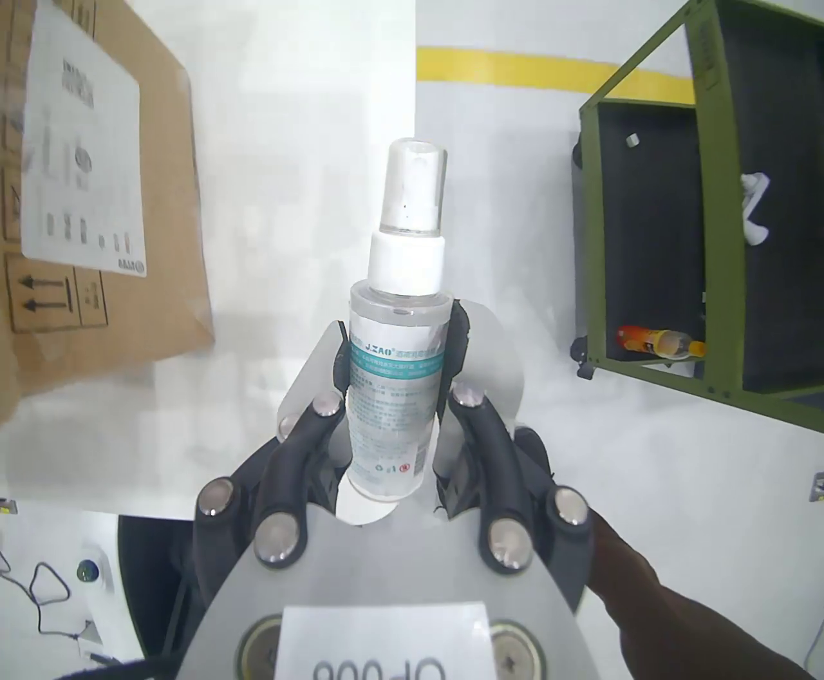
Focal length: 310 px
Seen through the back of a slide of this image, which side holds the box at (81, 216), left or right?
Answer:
right
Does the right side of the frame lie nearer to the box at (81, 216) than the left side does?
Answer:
no
